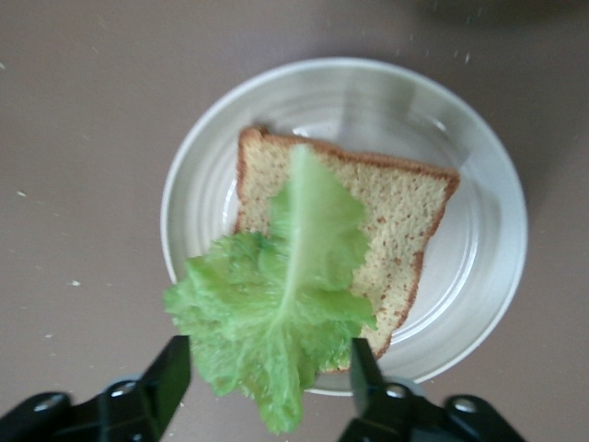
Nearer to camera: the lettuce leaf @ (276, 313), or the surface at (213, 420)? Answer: lettuce leaf @ (276, 313)
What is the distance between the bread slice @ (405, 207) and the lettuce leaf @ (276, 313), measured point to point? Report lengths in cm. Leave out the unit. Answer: 8.9
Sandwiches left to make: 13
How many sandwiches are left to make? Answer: There are 13 sandwiches left to make.
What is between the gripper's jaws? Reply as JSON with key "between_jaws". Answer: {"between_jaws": "lettuce leaf"}
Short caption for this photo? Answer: Lettuce and bread on a plate
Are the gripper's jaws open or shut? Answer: Open
